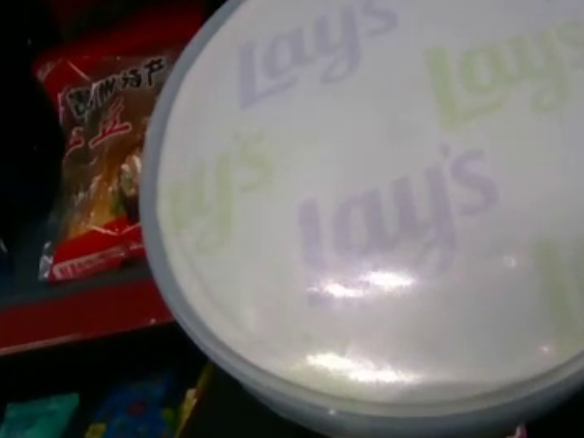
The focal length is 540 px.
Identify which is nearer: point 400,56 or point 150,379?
point 400,56

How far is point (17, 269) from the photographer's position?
1.878 feet

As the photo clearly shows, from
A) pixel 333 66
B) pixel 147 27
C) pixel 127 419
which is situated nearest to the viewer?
pixel 333 66

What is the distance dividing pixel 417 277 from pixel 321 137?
23 millimetres

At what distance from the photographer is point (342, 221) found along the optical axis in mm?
67

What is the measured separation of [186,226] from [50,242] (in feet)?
1.694

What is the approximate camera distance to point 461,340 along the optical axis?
0.059 m

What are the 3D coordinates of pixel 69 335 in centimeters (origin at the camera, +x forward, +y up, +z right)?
(50.0, -10.4, -19.3)

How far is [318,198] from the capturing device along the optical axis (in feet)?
0.226

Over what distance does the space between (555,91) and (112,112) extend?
52.1 centimetres

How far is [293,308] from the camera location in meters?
0.065

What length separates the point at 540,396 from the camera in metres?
0.057

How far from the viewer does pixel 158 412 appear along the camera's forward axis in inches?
35.26

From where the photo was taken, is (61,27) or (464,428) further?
(61,27)

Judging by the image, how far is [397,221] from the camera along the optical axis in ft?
0.212

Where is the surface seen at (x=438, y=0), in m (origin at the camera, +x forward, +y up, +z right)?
(0.078, 0.032, 0.022)

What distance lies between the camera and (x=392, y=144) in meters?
0.069

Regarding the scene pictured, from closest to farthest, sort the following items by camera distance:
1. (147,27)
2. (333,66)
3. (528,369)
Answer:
(528,369), (333,66), (147,27)

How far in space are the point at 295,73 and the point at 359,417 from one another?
0.156ft

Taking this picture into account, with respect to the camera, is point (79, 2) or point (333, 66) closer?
point (333, 66)

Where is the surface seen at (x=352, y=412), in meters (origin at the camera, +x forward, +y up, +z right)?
(0.060, -0.022, 0.007)
